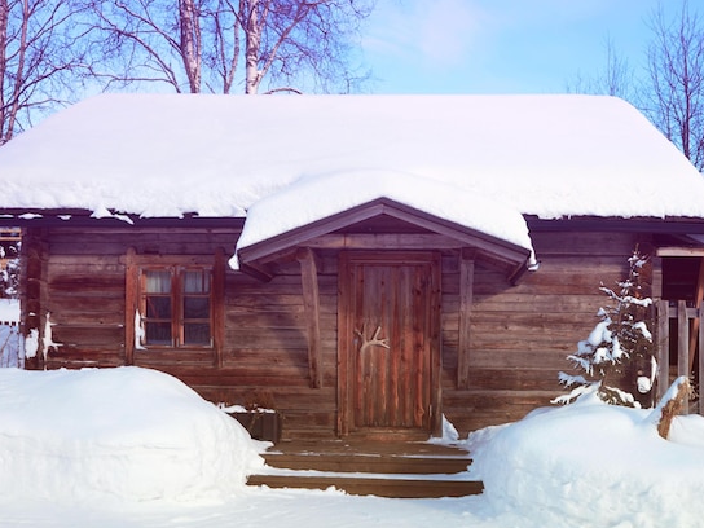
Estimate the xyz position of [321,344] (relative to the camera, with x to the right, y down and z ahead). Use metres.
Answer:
(-0.37, 1.00, 8.12)

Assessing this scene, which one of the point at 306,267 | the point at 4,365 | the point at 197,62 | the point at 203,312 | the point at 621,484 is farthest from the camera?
the point at 197,62

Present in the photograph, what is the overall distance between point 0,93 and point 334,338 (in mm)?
10760

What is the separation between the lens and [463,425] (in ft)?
26.5

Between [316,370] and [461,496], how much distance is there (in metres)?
2.39

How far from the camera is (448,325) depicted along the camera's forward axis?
8124 millimetres

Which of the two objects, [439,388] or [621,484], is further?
[439,388]

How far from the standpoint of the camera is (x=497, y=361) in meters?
8.13

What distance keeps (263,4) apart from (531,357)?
13218 mm

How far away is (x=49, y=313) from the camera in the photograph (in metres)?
8.56

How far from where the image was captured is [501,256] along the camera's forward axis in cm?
692

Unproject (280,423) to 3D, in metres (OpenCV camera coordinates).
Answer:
(-0.85, 1.89, 7.80)

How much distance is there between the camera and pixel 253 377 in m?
8.29

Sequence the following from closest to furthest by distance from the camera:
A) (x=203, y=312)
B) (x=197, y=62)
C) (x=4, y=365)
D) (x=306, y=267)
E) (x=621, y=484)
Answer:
1. (x=621, y=484)
2. (x=306, y=267)
3. (x=203, y=312)
4. (x=4, y=365)
5. (x=197, y=62)

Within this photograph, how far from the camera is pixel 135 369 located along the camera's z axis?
722 cm

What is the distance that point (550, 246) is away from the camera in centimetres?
813

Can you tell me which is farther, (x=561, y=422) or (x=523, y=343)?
(x=523, y=343)

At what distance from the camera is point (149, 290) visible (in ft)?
28.1

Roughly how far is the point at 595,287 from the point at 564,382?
4.00 feet

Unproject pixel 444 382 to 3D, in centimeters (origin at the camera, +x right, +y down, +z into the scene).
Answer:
(114, 146, 811)

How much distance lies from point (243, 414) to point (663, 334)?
493 cm

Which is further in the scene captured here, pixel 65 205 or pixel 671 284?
pixel 671 284

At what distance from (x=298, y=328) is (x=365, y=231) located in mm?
1514
